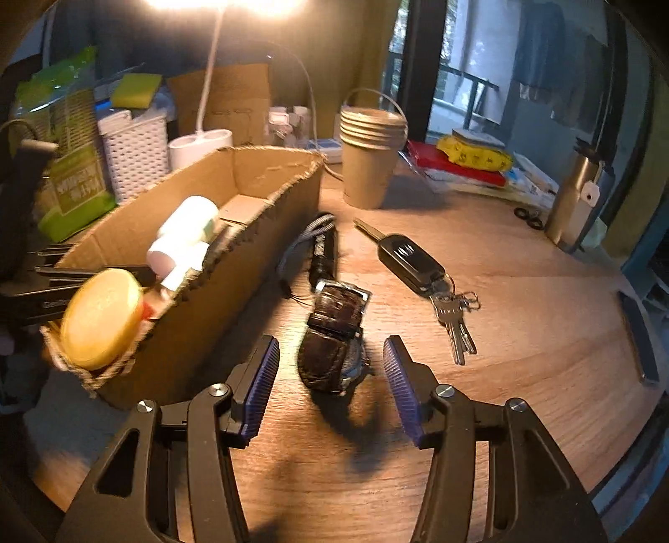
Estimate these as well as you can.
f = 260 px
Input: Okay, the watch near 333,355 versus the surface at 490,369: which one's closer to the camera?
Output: The watch near 333,355
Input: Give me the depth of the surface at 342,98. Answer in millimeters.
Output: 386 millimeters
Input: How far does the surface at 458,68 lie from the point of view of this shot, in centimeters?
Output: 148.3 centimeters
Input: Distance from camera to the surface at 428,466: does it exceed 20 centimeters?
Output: No
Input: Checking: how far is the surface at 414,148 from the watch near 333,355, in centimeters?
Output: 42.0 centimeters
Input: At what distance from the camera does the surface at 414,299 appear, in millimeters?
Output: 200 millimeters
